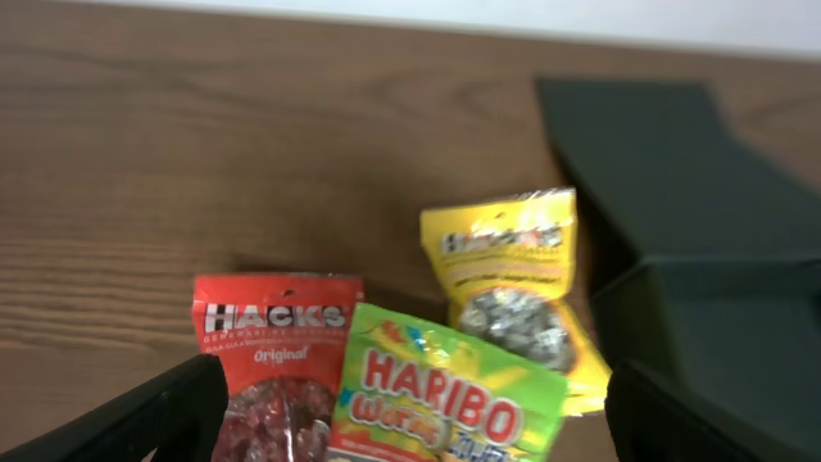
- If this photo were rotated 180 degrees, which side would the red packet near (272, 320) be on, right or left?
- right
- To line the yellow packet near (500, 243) up vertically with the red packet near (272, 320) in the picture, must the yellow packet near (500, 243) slide to the right?
- no
- Suppose a haze effect is added that grows stronger toward the top of the picture; which of the red packet near (272, 320) or the yellow packet near (500, 243) looks hazier?
- the yellow packet
- Which of the red packet near (272, 320) or the yellow packet near (500, 243) survives longer if the picture is cropped downward from its top?
- the red packet
- If the gripper slid straight sideways into the yellow packet near (500, 243), which side of the yellow packet near (500, 243), as the camera sees it, would take the hit, right or left?
- left
